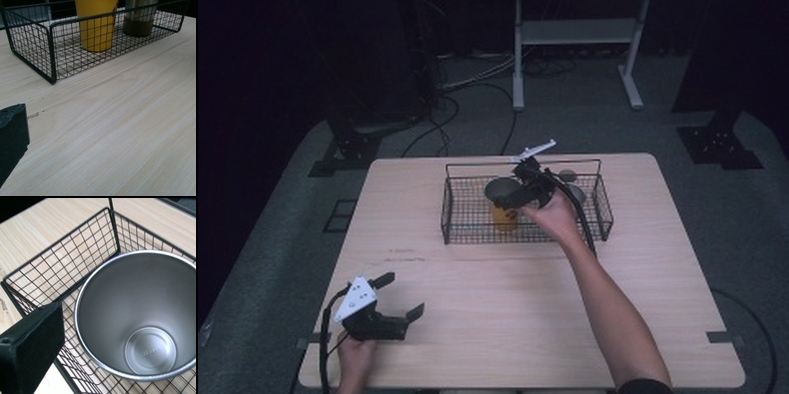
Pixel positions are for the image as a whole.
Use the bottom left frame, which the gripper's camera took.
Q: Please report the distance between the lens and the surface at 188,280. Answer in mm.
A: 116
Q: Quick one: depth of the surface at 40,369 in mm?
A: 73
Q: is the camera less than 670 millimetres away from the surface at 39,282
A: yes
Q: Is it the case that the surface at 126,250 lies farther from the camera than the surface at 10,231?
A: no
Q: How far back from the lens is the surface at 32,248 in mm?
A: 334
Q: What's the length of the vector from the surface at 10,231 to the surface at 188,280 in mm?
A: 366
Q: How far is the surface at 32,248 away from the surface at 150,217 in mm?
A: 216
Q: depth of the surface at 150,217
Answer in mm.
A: 303
